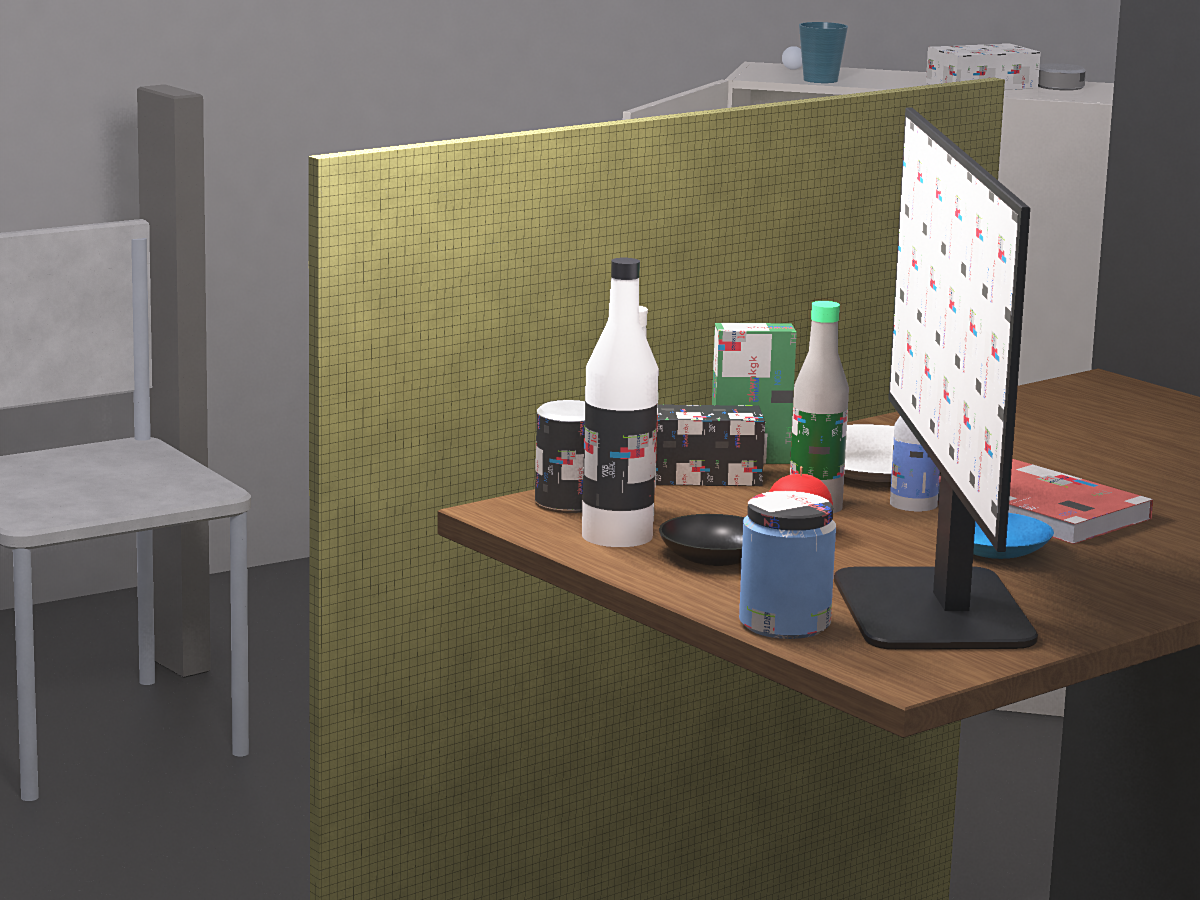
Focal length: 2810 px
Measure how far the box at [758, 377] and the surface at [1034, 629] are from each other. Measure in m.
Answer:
0.62
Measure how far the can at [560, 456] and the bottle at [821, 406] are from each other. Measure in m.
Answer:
0.29
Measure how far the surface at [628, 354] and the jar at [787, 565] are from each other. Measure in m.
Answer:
0.35
